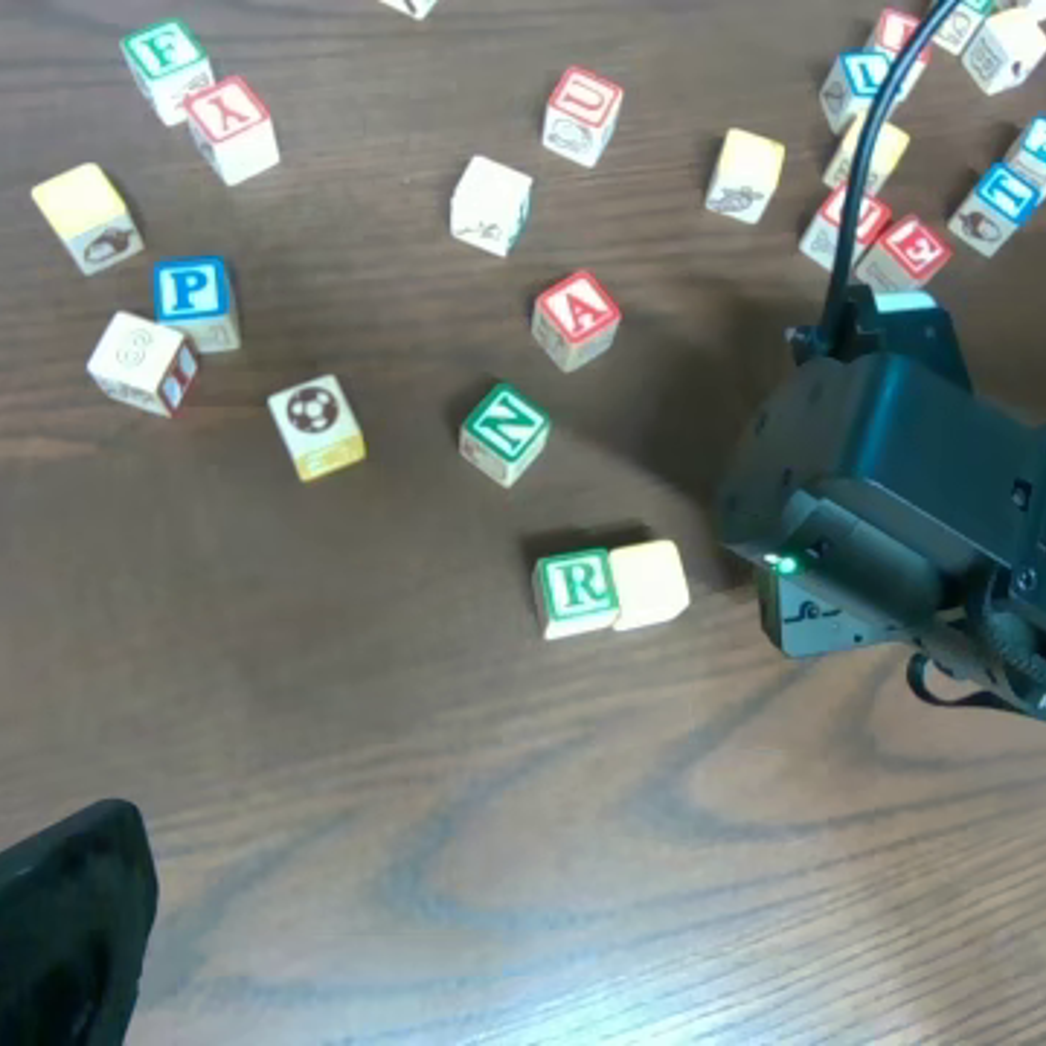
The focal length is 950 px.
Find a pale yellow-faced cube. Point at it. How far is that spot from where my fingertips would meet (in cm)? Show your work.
Where the fingertips would meet: pixel (592, 858), depth ≈ 9.5 cm
Pale yellow-faced cube: pixel (652, 585), depth ≈ 40.0 cm
Ahead = object depth - fingertip depth = 40.0 - 9.5 = 30.5 cm
Right of the fingertips ≈ 2.2 cm
Down from the fingertips ≈ -0.8 cm
Distance = sqrt(ahead^2 + right^2 + down^2) = sqrt(30.5^2 + 2.2^2 + (-0.8)^2) = 30.6 cm
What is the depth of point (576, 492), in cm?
43.9
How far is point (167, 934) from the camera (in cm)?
35.6
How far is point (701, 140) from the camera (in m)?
0.512
